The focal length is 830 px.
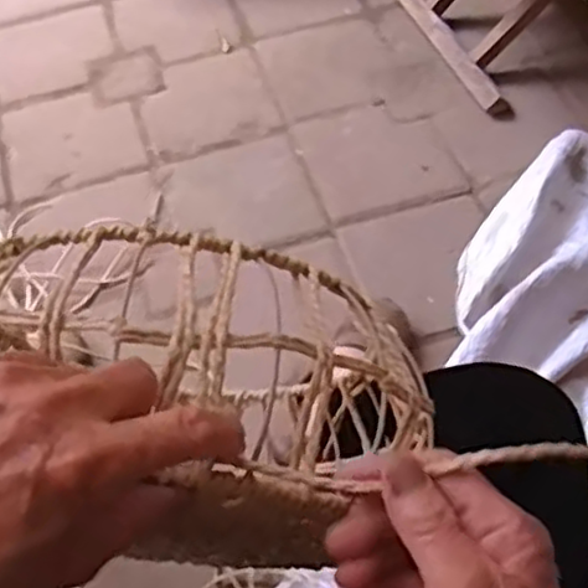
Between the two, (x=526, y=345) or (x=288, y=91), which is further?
(x=288, y=91)

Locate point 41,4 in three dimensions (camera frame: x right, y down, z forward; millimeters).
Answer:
(-431, -496, 1428)

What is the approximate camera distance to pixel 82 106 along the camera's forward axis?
1.290m

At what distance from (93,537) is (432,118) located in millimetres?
1039

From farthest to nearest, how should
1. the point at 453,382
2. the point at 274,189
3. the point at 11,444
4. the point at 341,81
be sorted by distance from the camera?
1. the point at 341,81
2. the point at 274,189
3. the point at 453,382
4. the point at 11,444

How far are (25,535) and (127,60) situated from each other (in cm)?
116.9

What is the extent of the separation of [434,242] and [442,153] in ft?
0.567

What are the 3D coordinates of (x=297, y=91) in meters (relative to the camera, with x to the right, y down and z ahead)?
(0.005, -0.315, 1.281)

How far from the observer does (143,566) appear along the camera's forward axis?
0.953m

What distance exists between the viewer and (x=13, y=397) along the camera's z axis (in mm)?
296

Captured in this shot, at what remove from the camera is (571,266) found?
3.225 feet

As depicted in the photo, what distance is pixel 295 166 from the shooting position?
1.187m

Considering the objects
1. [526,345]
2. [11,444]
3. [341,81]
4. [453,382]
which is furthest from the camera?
[341,81]

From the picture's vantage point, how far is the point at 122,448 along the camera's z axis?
0.291 m

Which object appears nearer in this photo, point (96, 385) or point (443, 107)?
point (96, 385)

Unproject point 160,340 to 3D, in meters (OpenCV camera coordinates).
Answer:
(-0.056, 0.020, 0.350)

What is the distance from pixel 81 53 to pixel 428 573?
48.06 inches

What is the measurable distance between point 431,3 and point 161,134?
0.488 m

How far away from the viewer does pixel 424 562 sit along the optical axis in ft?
1.010

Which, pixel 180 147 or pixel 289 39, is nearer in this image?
pixel 180 147

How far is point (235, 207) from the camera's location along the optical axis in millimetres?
1150

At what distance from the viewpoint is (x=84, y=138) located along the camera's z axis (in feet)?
4.118

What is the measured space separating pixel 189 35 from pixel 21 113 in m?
0.295
